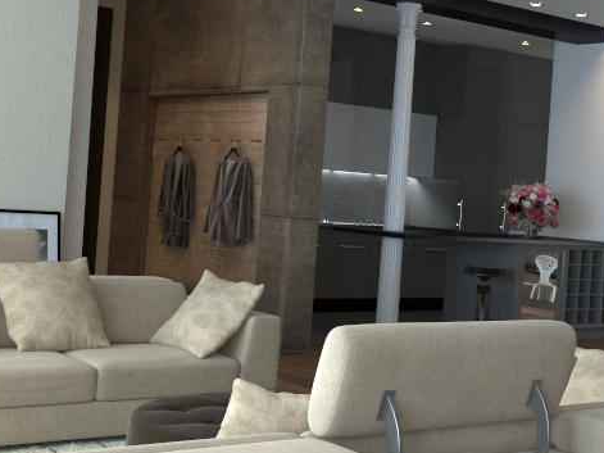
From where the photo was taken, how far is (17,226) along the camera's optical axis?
728 centimetres

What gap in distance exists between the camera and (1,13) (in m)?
7.16

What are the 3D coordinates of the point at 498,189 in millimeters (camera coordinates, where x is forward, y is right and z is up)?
(12986, 2261, 428)

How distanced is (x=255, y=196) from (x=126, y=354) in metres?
3.68

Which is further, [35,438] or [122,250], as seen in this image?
[122,250]

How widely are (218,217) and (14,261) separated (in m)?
3.60

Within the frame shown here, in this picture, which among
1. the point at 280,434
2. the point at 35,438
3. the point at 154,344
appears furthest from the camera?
the point at 154,344

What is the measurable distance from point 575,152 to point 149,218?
14.0ft

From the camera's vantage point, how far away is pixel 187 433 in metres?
4.08

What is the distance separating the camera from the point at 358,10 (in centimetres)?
1085

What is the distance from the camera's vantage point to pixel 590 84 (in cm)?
1113

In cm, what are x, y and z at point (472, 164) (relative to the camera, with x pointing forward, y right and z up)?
(1272, 192, 69)

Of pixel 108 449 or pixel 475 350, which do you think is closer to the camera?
pixel 108 449

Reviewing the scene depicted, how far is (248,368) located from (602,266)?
234 inches

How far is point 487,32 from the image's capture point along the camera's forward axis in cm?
1165

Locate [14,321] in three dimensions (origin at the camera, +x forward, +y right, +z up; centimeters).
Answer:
(549, -135, -45)

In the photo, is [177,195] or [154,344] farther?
[177,195]

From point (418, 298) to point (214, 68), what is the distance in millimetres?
4108

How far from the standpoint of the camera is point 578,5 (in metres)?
9.67

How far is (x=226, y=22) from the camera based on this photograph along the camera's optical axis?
30.8 feet

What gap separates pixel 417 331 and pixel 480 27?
29.9 feet

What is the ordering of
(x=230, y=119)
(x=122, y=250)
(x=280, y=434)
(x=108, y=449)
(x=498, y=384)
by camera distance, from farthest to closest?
(x=122, y=250) → (x=230, y=119) → (x=498, y=384) → (x=280, y=434) → (x=108, y=449)

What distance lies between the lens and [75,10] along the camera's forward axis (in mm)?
7432
